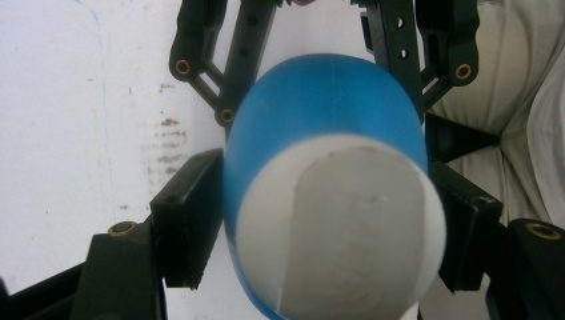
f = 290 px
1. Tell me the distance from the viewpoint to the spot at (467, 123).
~42.8 cm
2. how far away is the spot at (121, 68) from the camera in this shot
~27.0 cm
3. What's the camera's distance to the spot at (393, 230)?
~6.2 cm
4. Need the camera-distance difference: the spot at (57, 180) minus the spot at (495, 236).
~21.1 cm
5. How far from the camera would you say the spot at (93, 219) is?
~28.5 cm
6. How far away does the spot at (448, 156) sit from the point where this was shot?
~48.1 cm
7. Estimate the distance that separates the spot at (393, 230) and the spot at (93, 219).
~31.0 cm
